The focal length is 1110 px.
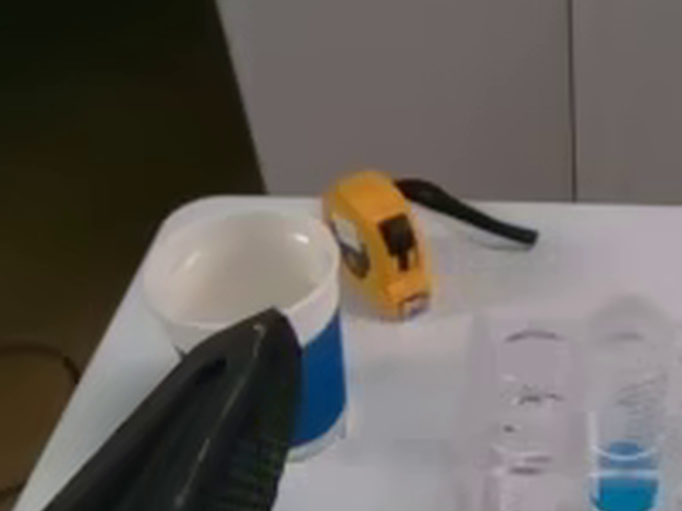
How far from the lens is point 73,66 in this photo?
2.356 metres

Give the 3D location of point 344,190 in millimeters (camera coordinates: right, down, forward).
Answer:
(4, -31, 558)

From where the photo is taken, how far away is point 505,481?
431 millimetres

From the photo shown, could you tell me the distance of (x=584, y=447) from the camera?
40.6cm

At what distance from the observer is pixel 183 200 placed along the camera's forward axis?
1979 millimetres

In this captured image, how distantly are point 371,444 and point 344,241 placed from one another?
0.387ft

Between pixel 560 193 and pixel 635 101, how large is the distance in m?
0.166

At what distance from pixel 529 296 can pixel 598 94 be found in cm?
87.0

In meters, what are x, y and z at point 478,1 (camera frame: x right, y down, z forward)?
(0.156, -0.281, 1.273)

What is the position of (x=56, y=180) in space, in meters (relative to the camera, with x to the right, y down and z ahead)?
(-0.461, -0.119, 2.077)

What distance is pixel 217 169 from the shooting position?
2.029 metres

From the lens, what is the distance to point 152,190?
201.1 cm

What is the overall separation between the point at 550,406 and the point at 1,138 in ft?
6.262

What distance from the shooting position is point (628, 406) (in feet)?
1.328

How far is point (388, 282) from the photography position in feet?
1.828

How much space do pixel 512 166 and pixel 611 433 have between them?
3.397 feet

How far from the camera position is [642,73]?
1.341 metres
